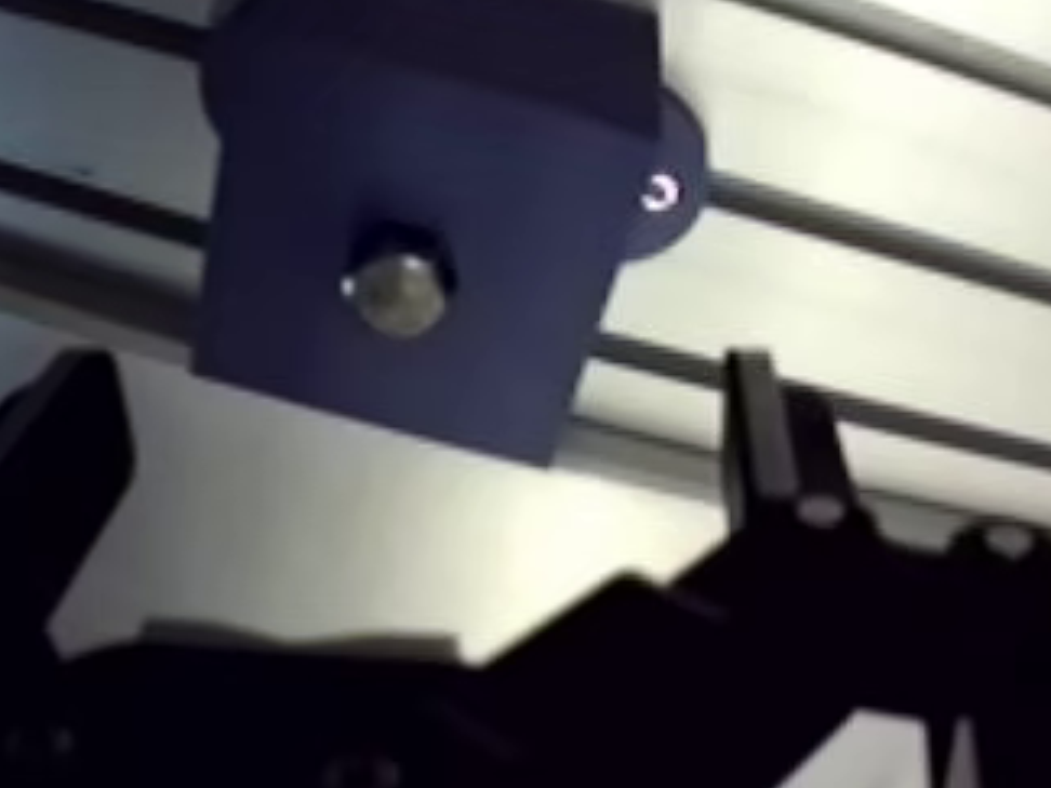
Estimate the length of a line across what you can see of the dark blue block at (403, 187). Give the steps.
True size ≈ 7.3 cm
Edges: (221, 138), (622, 246)
Size in pixels = √((622 - 221)² + (246 - 138)²) = 415 px
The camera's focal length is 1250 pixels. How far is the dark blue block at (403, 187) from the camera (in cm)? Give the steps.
Distance from the camera = focal length × true size / size in pixels = 1250 × 7.3 / 415 = 22.0 cm
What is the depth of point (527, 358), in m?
0.23
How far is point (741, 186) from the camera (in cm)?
29.8
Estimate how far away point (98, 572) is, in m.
0.34
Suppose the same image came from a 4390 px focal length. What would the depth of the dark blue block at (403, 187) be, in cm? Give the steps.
Distance from the camera = focal length × true size / size in pixels = 4390 × 7.3 / 415 = 77.2 cm
